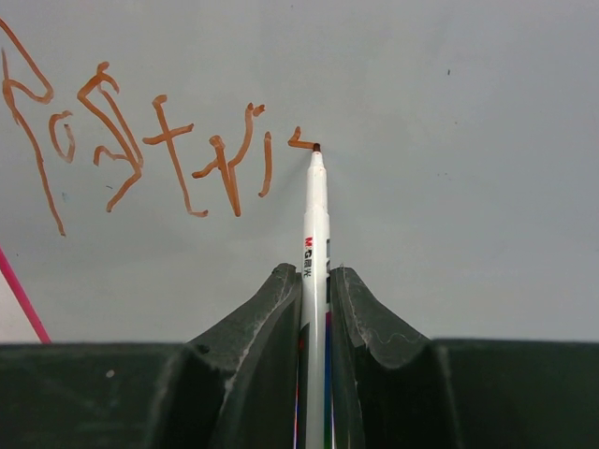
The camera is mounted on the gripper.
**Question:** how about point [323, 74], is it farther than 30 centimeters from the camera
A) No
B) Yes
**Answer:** A)

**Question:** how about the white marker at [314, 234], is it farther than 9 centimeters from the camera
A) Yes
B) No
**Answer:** A)

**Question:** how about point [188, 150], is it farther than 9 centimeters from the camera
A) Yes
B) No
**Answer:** A)

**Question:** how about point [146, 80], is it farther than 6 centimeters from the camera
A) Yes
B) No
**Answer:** A)

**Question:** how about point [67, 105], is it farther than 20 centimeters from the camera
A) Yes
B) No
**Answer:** B)

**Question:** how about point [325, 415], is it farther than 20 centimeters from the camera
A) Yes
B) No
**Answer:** B)

